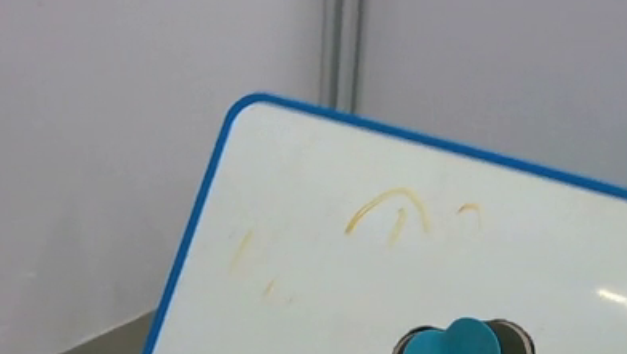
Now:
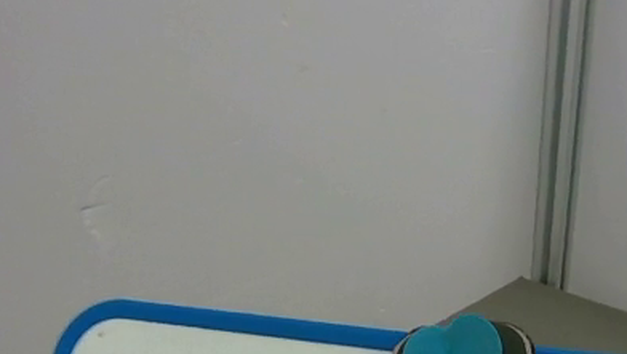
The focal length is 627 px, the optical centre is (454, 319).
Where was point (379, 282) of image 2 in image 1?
[151, 238]
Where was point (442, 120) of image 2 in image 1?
[219, 78]
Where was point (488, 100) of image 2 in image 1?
[269, 63]
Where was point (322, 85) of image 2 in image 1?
[77, 25]
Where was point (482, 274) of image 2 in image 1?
hidden
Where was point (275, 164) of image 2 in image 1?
[22, 103]
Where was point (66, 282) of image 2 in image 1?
out of view
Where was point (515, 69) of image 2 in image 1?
[298, 36]
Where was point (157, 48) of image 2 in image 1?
out of view
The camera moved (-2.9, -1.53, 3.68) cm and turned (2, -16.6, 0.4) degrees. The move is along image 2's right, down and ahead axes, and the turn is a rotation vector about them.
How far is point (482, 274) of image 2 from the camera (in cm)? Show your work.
Match in image 1: hidden, so can't triangulate
Depth: about 60.9 cm
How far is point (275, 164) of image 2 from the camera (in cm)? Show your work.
Match in image 1: (22, 103)
Lens distortion: too large to triangulate
Depth: about 39.0 cm
